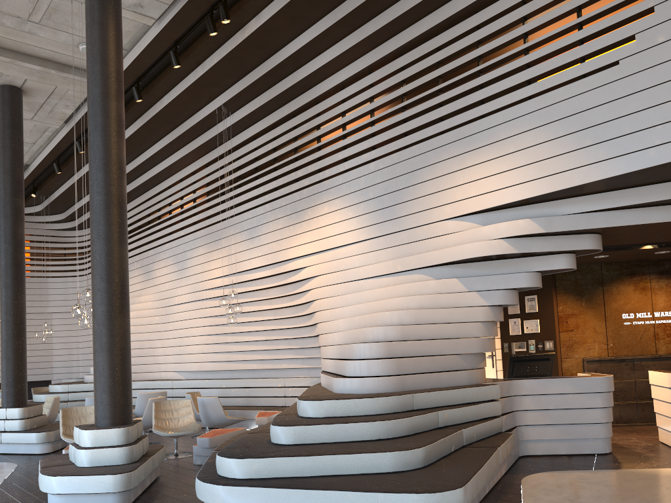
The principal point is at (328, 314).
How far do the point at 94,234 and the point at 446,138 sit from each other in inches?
164

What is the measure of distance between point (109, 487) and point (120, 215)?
2753 mm

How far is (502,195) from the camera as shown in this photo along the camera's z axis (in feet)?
20.9

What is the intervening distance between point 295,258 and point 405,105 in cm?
300

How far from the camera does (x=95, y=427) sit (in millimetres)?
5836

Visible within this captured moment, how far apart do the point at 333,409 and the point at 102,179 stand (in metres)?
3.38

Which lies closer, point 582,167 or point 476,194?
point 582,167

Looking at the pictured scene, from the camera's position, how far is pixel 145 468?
5.80m

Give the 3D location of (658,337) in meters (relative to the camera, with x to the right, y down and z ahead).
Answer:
(5.05, 0.36, 8.84)

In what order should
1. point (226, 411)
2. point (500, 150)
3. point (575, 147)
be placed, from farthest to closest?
point (226, 411) → point (500, 150) → point (575, 147)

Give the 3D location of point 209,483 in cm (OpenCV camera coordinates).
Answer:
(-95, 135, 461)

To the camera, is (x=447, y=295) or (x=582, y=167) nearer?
(x=582, y=167)

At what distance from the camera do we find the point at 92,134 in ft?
19.9

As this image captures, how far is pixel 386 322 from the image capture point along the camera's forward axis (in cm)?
679

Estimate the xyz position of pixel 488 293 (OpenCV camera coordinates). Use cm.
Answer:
(185, -23, 669)

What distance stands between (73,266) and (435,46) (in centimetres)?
1358

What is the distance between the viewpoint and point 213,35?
27.1ft

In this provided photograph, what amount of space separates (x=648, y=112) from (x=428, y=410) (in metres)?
3.41

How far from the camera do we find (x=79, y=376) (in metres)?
17.0

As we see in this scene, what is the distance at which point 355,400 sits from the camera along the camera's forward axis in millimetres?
5488

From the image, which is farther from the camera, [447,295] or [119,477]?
[447,295]

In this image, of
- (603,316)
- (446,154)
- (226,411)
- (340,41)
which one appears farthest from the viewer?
(226,411)

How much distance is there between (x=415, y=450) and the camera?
15.4ft
